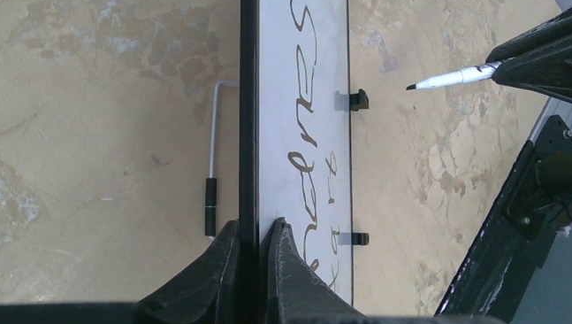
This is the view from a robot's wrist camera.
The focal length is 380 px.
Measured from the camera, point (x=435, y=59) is 19.9 inches away.
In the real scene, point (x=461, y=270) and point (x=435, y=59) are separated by 10.9 inches, point to point.
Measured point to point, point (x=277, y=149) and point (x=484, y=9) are 21.6 inches apart.
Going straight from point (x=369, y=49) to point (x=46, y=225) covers 15.1 inches.
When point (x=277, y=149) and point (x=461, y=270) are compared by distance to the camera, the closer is point (x=277, y=149).
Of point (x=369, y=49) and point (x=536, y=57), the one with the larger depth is point (x=369, y=49).
